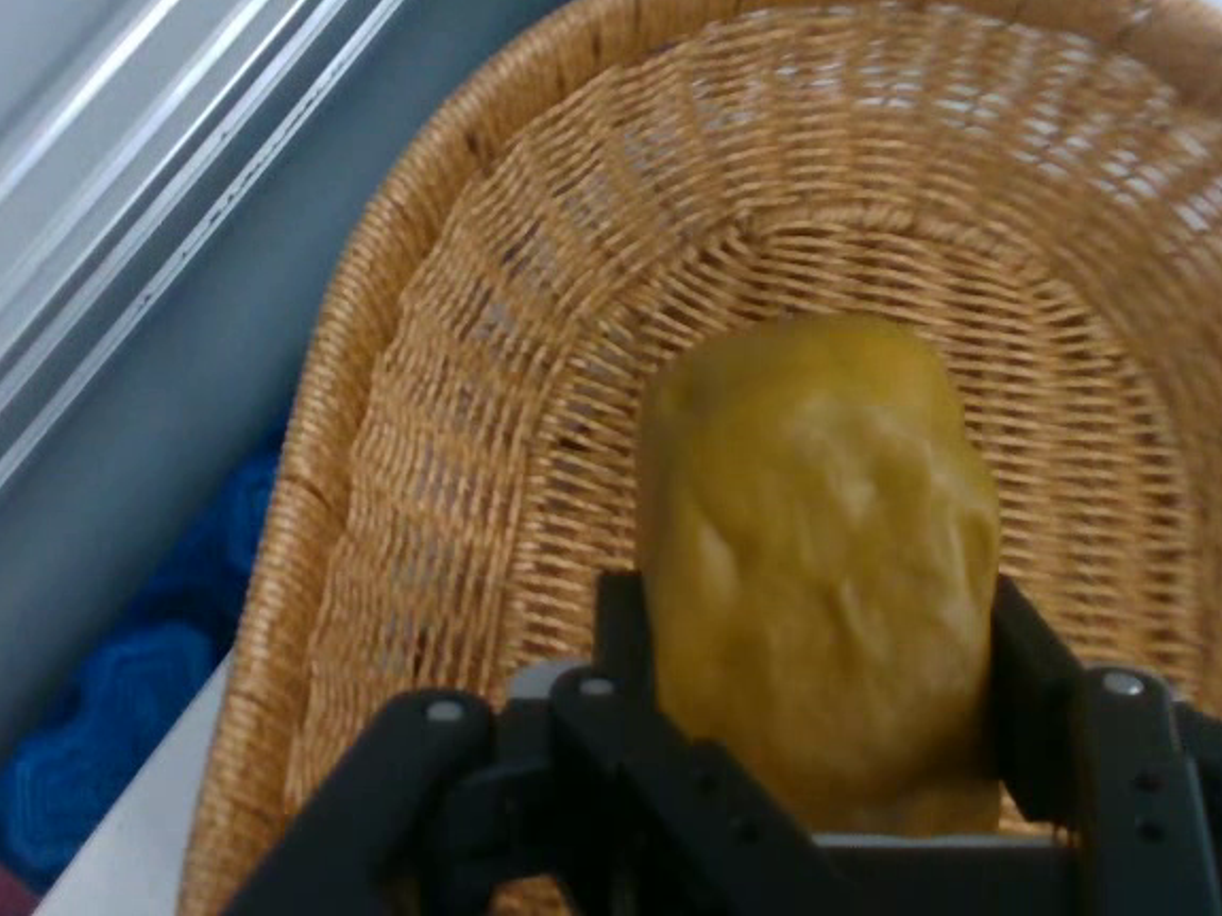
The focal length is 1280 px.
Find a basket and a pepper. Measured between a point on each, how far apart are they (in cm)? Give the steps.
Basket: at (985, 139), depth ≈ 33.8 cm
Pepper: at (819, 532), depth ≈ 15.0 cm
Offset in the image plane ≈ 11.4 cm
Depth offset = 33.8 − 15.0 = 18.8 cm
Distance = √(offset in the image plane² + depth offset²) = √(11.4² + 18.8²) = 22.0 cm
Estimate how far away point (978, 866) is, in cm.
11.1
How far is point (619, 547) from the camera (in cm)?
32.3
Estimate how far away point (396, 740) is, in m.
0.125
